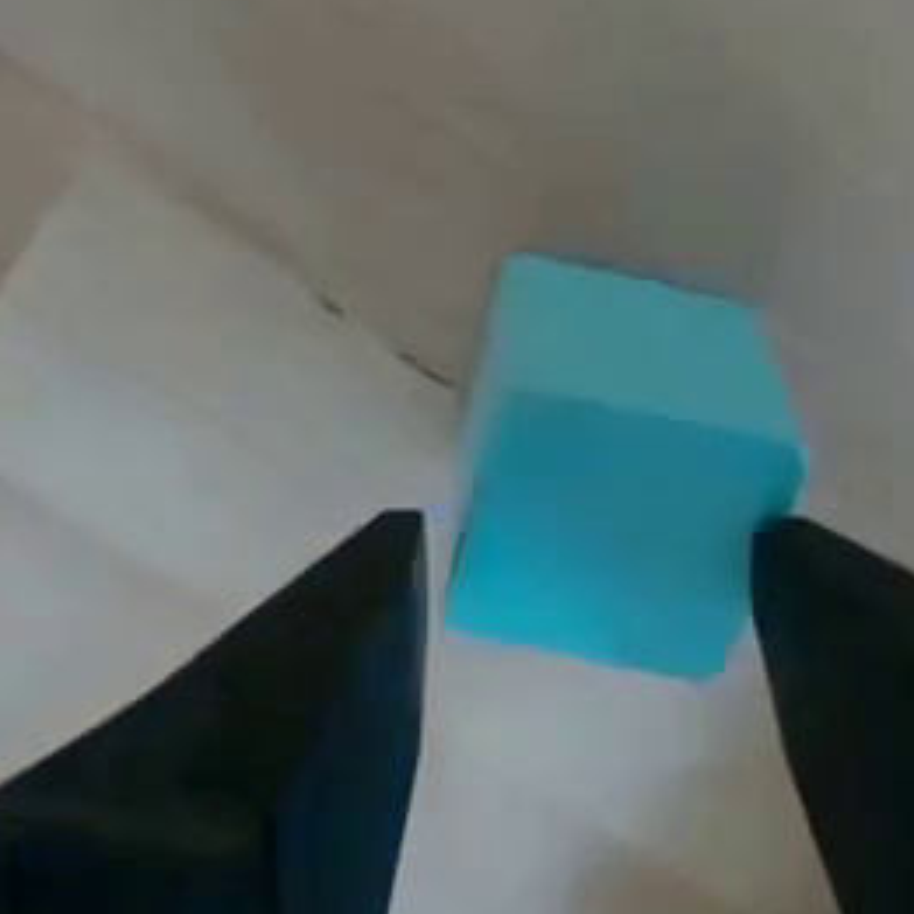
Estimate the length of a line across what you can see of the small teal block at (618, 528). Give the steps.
Real size: about 4.1 cm
Endpoints: (591, 659), (669, 289)
Size in pixels = sqrt((669 - 591)^2 + (659 - 289)^2) = 378 px
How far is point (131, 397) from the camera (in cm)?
14.2
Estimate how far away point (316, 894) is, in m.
0.068
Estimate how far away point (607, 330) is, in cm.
11.6
